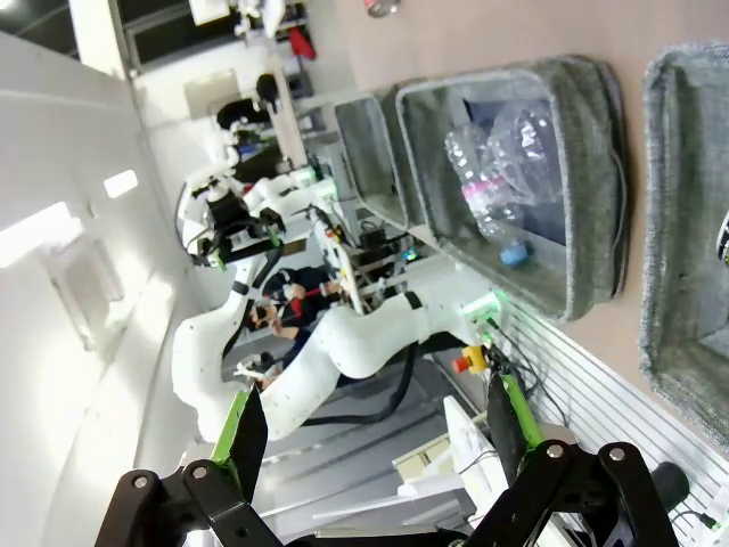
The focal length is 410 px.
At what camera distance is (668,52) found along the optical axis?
0.494 ft

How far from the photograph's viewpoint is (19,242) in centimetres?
191.7

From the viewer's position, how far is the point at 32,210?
215.0 cm

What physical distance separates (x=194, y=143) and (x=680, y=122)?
6539 mm

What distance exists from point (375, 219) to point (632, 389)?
2016 millimetres

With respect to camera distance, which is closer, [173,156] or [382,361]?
[382,361]

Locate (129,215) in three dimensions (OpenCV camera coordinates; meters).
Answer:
(-2.628, -0.757, 4.181)

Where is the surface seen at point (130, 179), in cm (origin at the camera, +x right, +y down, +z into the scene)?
(-289.6, -129.5, 456.9)

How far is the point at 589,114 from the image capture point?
0.856 feet

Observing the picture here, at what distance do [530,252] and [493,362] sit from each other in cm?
58.1

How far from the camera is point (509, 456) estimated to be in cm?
10.9

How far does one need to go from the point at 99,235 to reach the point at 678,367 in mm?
3980

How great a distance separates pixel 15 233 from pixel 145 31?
16.044 ft

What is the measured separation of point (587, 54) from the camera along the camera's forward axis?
0.906ft

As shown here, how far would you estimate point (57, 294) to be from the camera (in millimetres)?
2232

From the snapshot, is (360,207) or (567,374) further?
(360,207)

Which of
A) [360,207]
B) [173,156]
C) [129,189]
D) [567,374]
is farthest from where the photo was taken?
[173,156]

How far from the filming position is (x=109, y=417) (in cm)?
233.6

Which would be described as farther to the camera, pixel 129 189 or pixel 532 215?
pixel 129 189

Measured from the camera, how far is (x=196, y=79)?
214.44 inches

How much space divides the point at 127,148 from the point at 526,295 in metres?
5.679

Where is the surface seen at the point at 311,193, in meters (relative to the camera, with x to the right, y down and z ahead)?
(-0.298, -0.533, 2.433)

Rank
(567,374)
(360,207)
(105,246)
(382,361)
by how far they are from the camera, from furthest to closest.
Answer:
(105,246)
(360,207)
(382,361)
(567,374)
